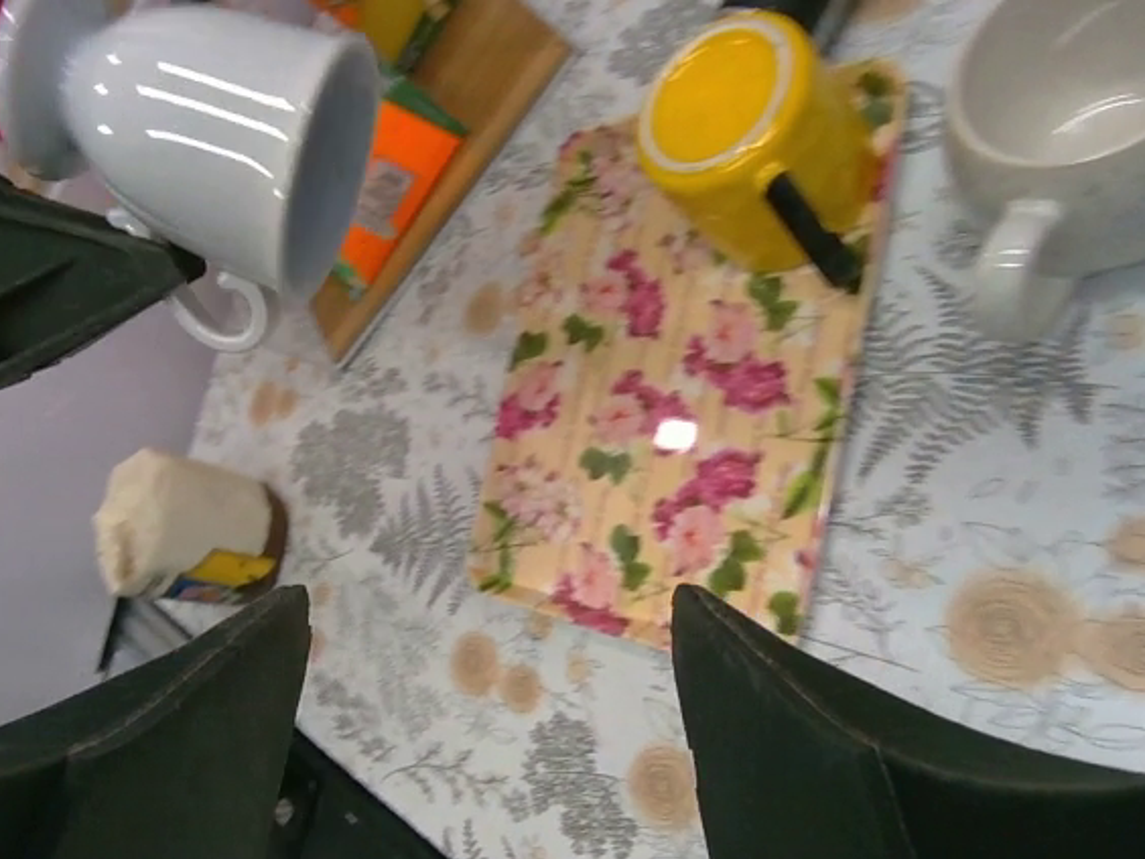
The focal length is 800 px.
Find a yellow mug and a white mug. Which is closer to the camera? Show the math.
Yellow mug: pixel (754, 137), depth ≈ 32.3 cm
White mug: pixel (222, 122), depth ≈ 21.9 cm
Compare the depths: 21.9 < 32.3
Answer: white mug
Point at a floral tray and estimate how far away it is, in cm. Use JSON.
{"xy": [664, 455], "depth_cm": 42.4}
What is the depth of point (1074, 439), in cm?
30.4
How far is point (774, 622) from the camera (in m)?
0.369
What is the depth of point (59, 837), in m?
0.066
